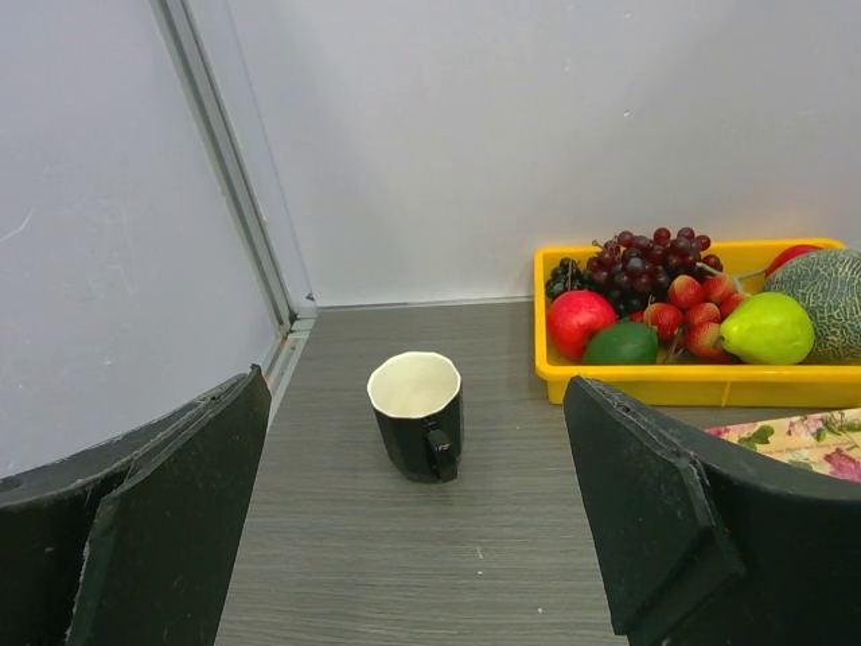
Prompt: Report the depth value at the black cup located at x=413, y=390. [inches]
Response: 20.1 inches

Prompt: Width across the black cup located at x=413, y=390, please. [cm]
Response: 7.4 centimeters

